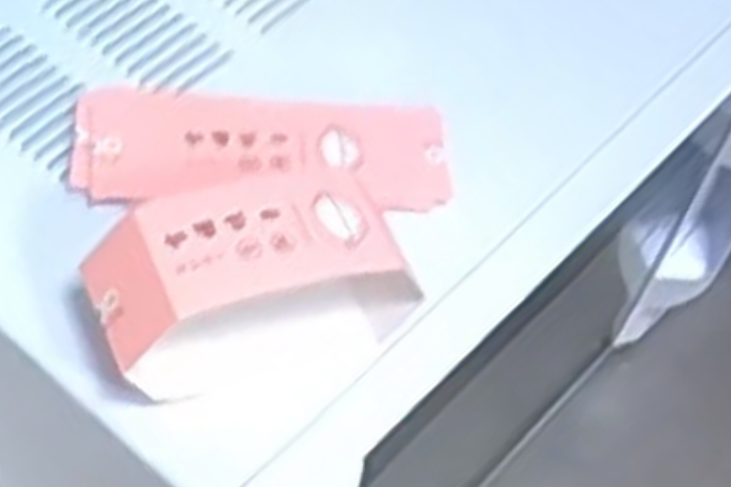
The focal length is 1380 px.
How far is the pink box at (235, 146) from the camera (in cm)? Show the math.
Edge pixels: (71, 148), (449, 160)
Physical span ≈ 14.2 cm
Span in pixels = √((449 − 71)² + (160 − 148)²) = 378 px
Depth = focal length × physical span / span in pixels = 1380 × 14.2 / 378 = 51.8 cm
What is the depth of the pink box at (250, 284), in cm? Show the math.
Edge pixels: (98, 325), (395, 239)
Physical span ≈ 10.1 cm
Span in pixels = √((395 − 98)² + (325 − 239)²) = 309 px
Depth = focal length × physical span / span in pixels = 1380 × 10.1 / 309 = 45.1 cm
